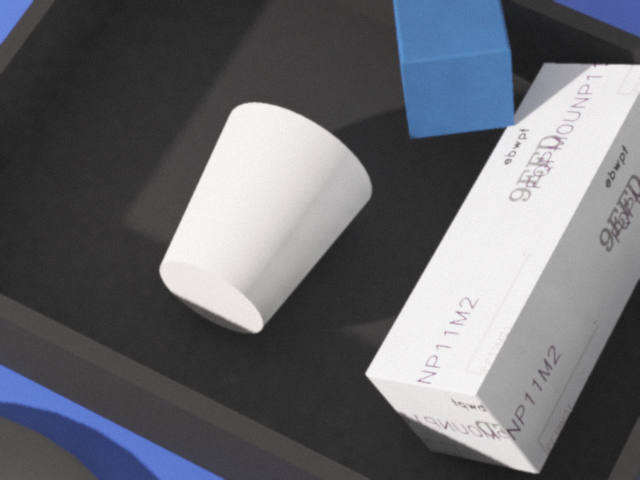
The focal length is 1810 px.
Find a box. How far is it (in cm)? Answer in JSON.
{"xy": [525, 276], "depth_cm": 88.2}
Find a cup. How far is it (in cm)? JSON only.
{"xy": [262, 216], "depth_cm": 91.6}
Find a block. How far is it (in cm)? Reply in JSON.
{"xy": [454, 65], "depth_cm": 92.6}
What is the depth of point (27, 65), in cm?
99.2
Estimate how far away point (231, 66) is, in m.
1.05
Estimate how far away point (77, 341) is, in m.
0.89
